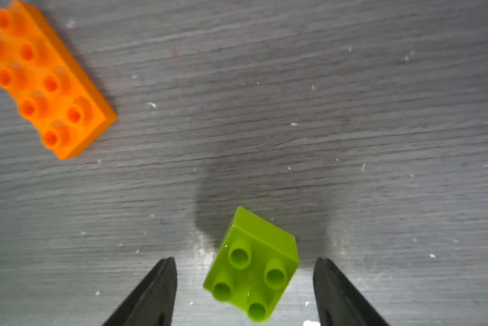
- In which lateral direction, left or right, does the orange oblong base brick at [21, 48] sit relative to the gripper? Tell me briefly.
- Left, that's it.
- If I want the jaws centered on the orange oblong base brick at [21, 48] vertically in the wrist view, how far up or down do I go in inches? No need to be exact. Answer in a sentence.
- That's 3 in up, gripper frame.
